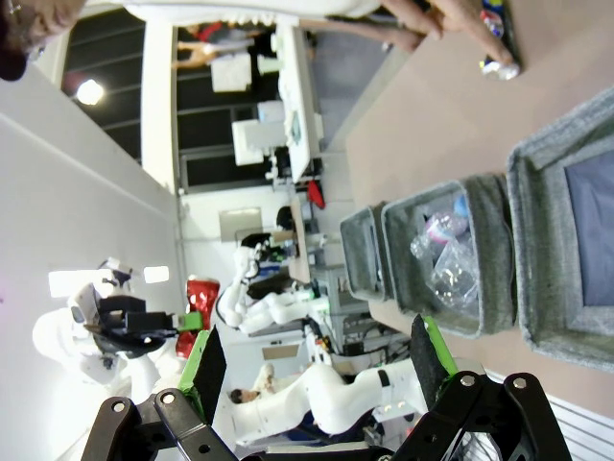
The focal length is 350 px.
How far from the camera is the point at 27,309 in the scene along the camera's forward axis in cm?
163.7

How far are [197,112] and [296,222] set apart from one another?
4211 millimetres

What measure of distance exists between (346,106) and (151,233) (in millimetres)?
2953

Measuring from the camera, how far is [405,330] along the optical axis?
85.1cm

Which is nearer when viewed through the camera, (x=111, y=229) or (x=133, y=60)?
(x=111, y=229)

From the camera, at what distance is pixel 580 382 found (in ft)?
0.99

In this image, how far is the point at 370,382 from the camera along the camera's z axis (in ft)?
2.93

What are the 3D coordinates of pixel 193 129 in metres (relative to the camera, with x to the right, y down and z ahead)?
(-1.926, -1.894, 5.657)

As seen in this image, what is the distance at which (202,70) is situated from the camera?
5.64 metres

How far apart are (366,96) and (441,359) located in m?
3.18

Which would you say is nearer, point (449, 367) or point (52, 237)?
point (449, 367)

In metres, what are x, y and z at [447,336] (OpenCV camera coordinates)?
(0.279, 0.191, 0.638)

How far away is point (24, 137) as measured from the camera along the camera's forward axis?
1714mm

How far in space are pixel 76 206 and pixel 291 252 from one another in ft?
6.04

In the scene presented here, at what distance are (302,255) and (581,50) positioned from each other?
7.623ft

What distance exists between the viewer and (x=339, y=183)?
4.29 m

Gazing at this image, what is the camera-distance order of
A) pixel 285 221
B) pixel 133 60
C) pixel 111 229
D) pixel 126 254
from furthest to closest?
pixel 133 60 → pixel 126 254 → pixel 111 229 → pixel 285 221

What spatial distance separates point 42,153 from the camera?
6.412 feet

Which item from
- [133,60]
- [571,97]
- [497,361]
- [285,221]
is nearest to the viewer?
[571,97]

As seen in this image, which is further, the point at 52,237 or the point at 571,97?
the point at 52,237

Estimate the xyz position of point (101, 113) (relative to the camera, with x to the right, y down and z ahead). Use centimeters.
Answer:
(-345.8, -212.8, 501.0)

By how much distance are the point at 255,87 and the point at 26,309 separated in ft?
17.23

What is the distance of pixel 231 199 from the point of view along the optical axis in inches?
228.65
